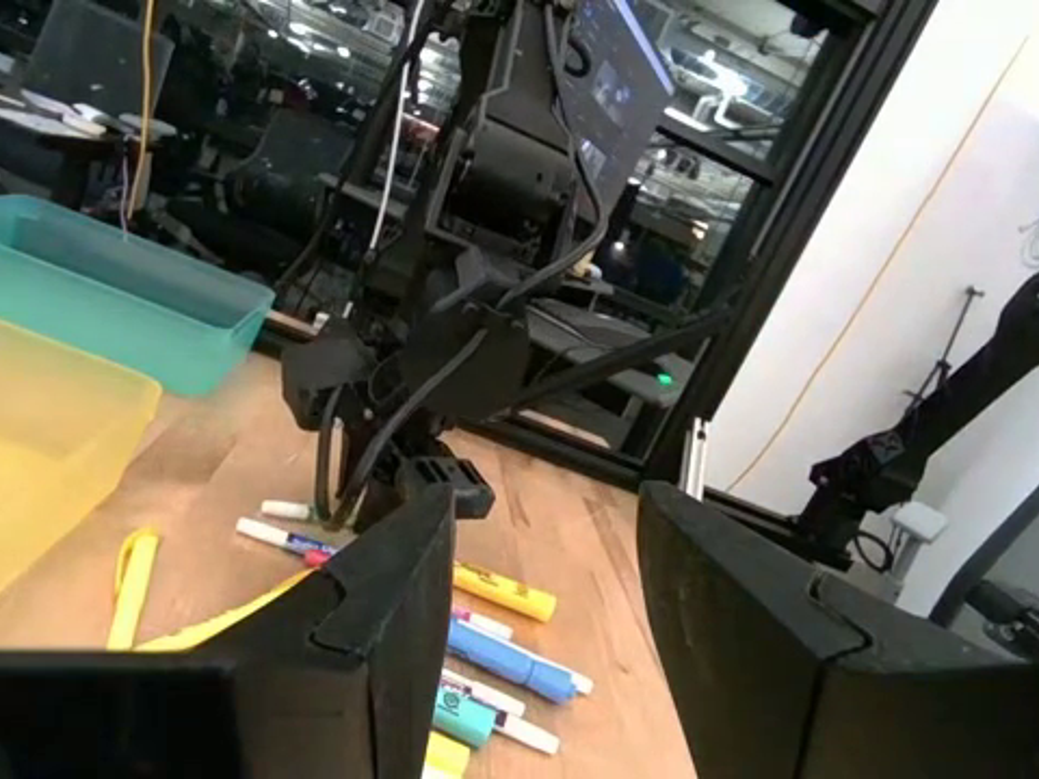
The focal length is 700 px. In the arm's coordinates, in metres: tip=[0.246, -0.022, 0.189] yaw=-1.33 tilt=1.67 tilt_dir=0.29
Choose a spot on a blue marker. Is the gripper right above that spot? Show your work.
Blue marker: pixel (481, 648)
Where the gripper would land: below the picture
Gap right in the picture ≈ 0.065 m
Gap up in the picture ≈ 0.254 m
Picture right, in the arm's axes = (cos(yaw), sin(yaw)) = (cos(-1.33), sin(-1.33)) = (0.238, -0.971)
Picture up, in the arm's axes = (-sin(yaw), cos(yaw)) = (0.971, 0.238)
Move = gap right × picture right + gap up × picture up = 0.065 × (0.238, -0.971) + 0.254 × (0.971, 0.238) = (0.262, -0.003) m
Goal = tip + move = (0.246, -0.022) + (0.262, -0.003) = (0.508, -0.025) m
Length of the move = √(0.262² + (-0.003)²) = 0.262 m
Lined up (within 0.02 m)? 0.262 ≥ 0.02, so no
